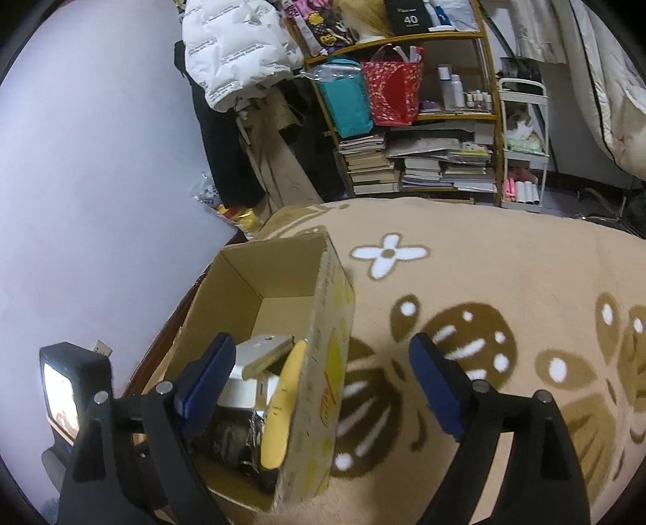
Give the depth of the spot at (216, 327) relative to the camera. Measure in millimeters. Answer in JSON.
Answer:
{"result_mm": 263}
what depth is the patterned blanket at pixel (505, 262) at
Measure in millimeters. Answer in JSON.
Answer:
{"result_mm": 263}
The spot at (422, 370) is how far from the camera (millimeters)? Answer in JSON.
Answer:
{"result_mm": 90}
The spot at (430, 271) is how far from the camera (millimeters)? Answer in JSON.
Answer:
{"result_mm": 297}
